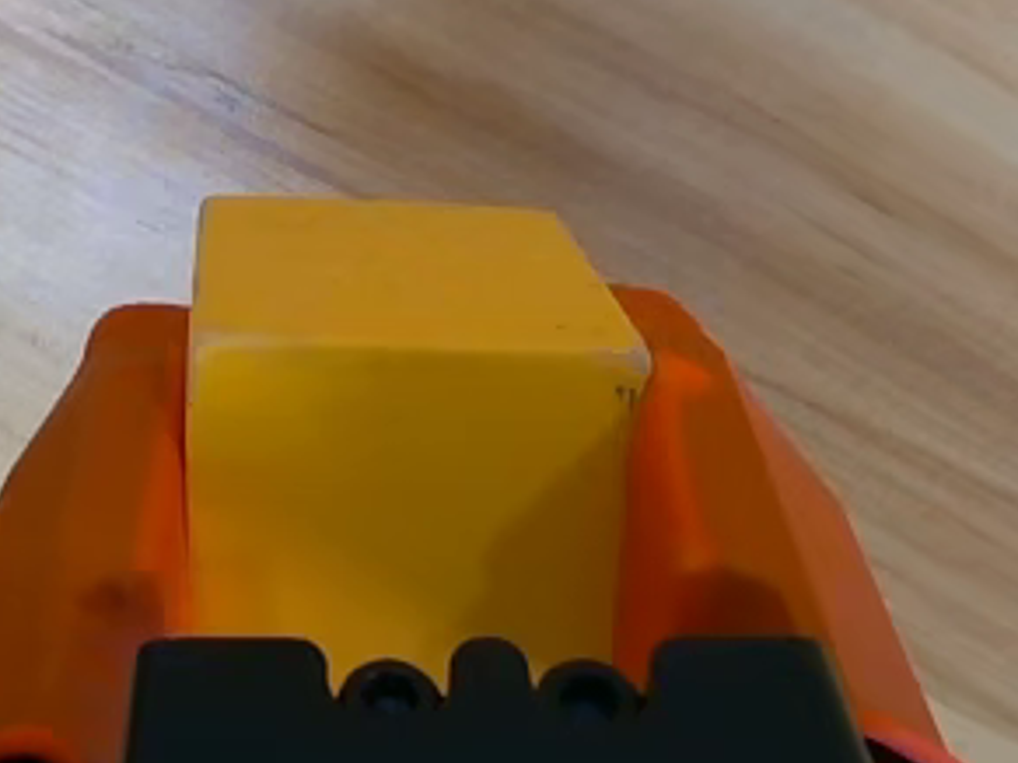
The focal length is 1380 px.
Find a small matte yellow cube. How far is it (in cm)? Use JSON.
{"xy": [421, 376], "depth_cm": 12.0}
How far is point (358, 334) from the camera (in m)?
0.121
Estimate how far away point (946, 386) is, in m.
0.245
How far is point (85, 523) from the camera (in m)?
0.108
